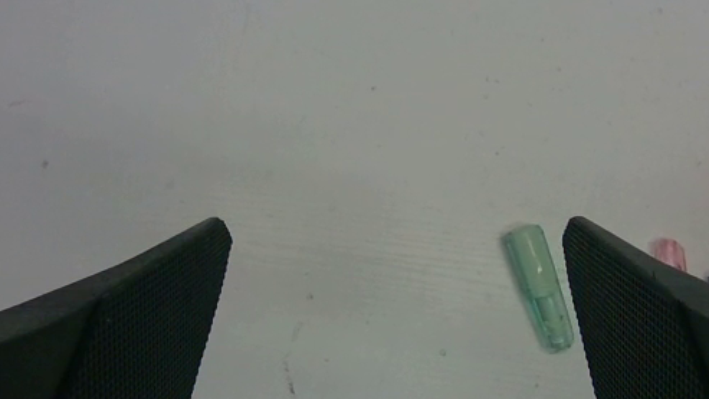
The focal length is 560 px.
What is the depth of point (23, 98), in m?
0.373
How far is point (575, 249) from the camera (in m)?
0.142
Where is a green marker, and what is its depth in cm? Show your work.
Location: (528, 248)
Edges: (519, 227), (564, 347)
Span in pixels = sqrt((564 - 519)**2 + (347 - 227)**2) = 128 px
Physical span ~ 8.4 cm
Distance = focal length * physical span / span in pixels = 560 * 8.4 / 128 = 36.8 cm
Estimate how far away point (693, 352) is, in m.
0.082
